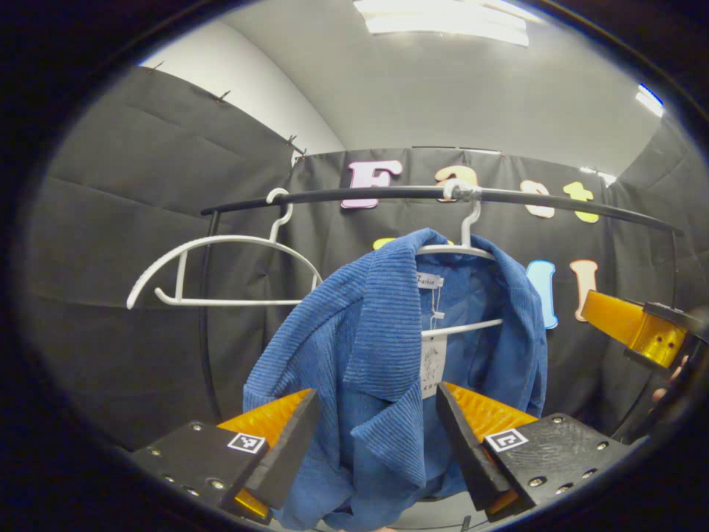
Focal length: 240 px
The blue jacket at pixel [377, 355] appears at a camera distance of 14.7 cm.
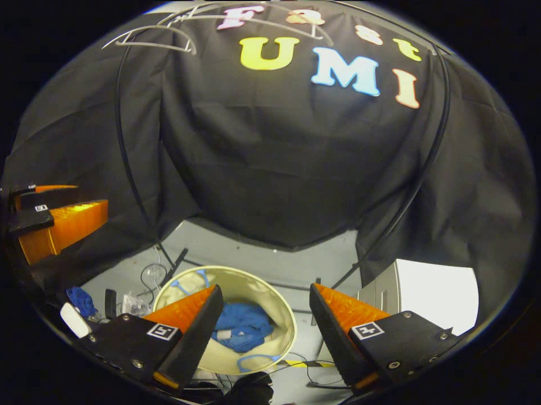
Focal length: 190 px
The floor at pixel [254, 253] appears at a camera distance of 106.2 cm.
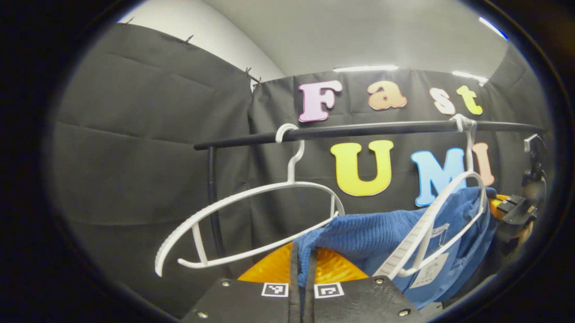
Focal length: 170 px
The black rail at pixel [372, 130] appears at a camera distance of 18.4 cm.
